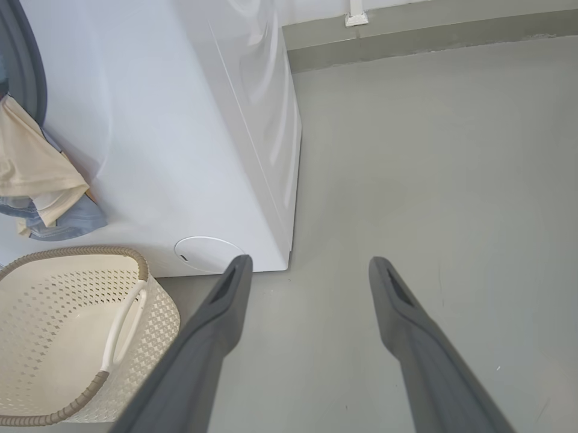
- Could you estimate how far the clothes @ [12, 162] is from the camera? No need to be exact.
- ~28 centimeters
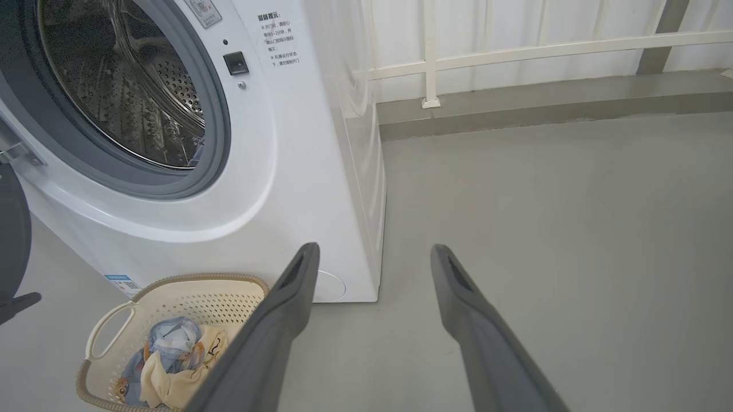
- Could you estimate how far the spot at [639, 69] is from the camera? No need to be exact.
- ~103 centimeters
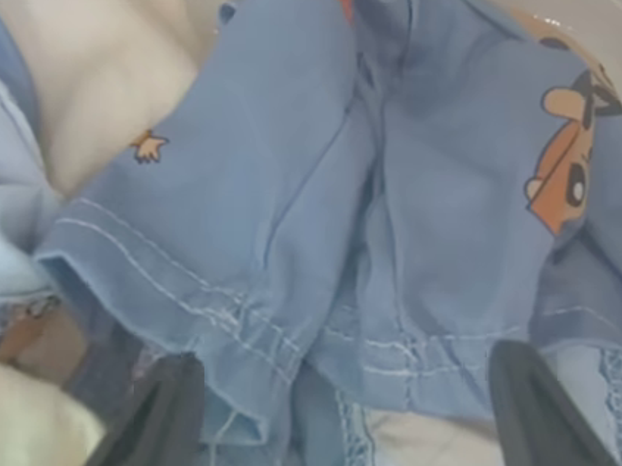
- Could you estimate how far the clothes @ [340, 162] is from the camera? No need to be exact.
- ~13 centimeters
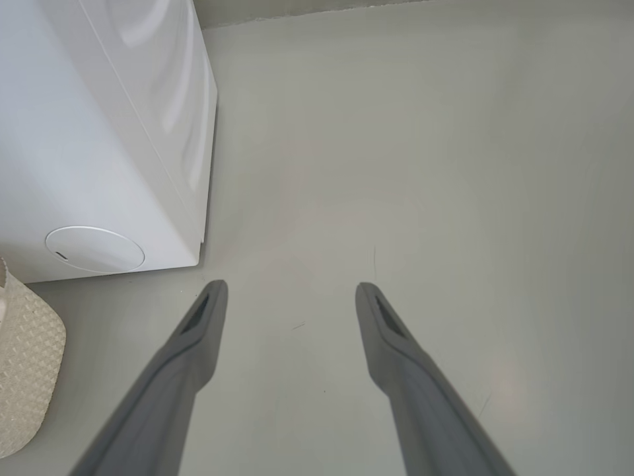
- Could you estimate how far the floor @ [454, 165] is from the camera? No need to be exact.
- ~51 centimeters
